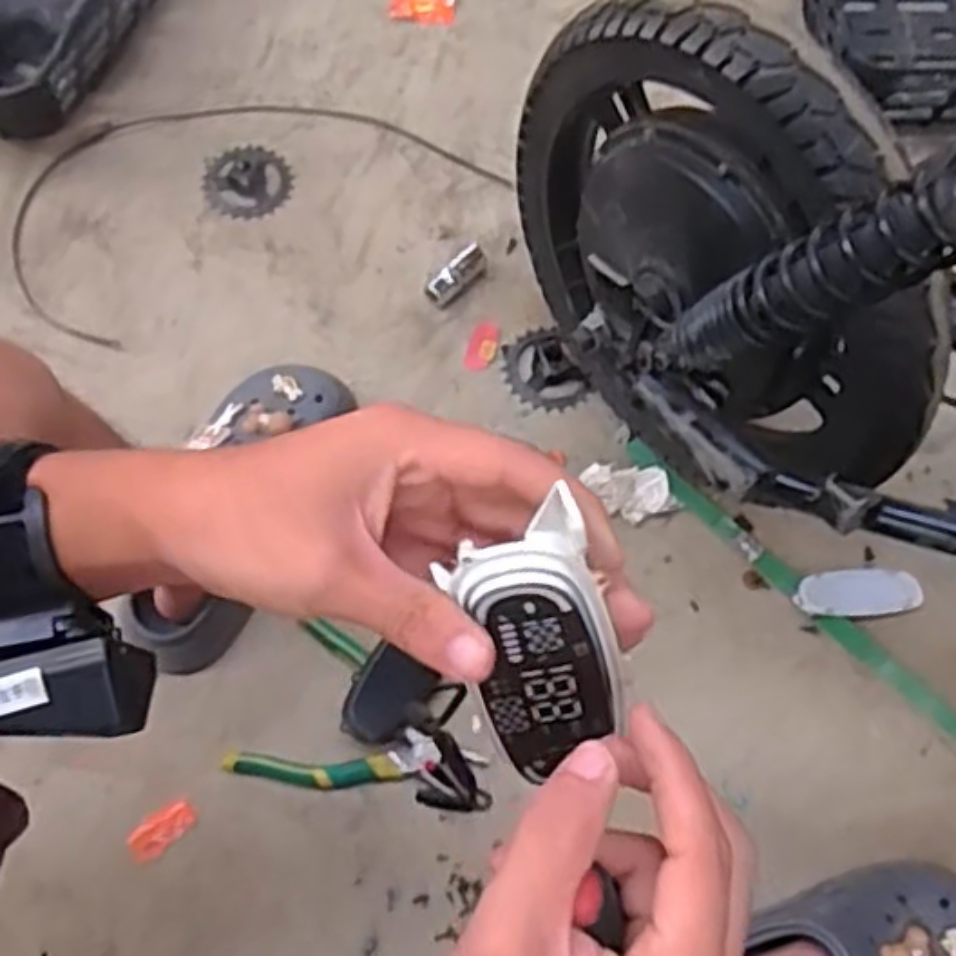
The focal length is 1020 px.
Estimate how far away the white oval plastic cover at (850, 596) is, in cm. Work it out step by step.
Edge pixels: (792, 599), (922, 588)
Actual size ≈ 11.0 cm
Size in pixels = √((922 - 792)² + (599 - 588)²) = 130 px
Depth = focal length × actual size / size in pixels = 1020 × 11.0 / 130 = 86.3 cm
